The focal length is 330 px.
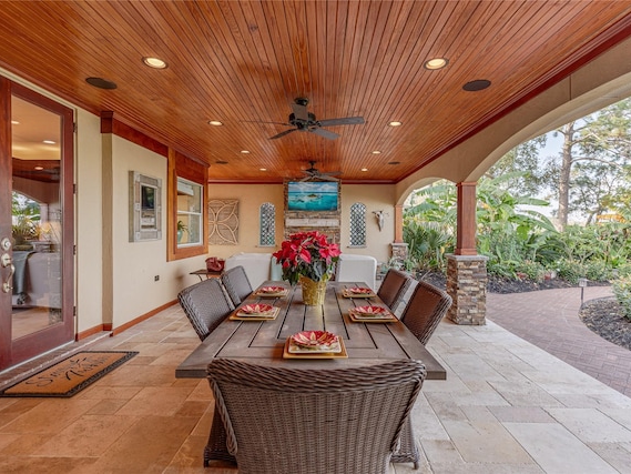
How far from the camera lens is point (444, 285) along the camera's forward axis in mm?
7852

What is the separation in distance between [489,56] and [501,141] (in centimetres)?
145

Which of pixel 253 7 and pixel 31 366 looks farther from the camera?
pixel 31 366

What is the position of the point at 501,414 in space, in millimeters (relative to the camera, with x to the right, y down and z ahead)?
(1381, 1314, 2440)

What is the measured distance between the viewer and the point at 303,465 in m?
1.10

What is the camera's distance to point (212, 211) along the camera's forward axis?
955 centimetres

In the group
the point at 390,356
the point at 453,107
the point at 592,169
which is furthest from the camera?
the point at 592,169

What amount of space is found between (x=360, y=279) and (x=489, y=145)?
9.13ft

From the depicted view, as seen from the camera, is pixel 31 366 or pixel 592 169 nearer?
pixel 31 366

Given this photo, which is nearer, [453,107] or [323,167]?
[453,107]

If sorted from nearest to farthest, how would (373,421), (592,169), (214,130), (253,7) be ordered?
(373,421) → (253,7) → (214,130) → (592,169)

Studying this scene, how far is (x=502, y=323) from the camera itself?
194 inches

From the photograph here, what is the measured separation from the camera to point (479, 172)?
464 cm

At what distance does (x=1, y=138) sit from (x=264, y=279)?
12.0 feet

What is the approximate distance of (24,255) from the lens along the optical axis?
10.6ft

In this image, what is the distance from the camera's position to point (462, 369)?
10.7 feet

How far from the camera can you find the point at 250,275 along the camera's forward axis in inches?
222

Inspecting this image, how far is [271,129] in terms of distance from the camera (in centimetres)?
478

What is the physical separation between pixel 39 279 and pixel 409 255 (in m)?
7.99

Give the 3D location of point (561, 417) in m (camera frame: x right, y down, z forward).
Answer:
(1.79, 1.31, 2.39)

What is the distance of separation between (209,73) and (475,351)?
402 cm

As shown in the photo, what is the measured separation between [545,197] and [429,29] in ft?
36.7

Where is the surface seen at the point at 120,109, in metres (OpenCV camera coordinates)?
(-2.36, -1.54, 4.01)
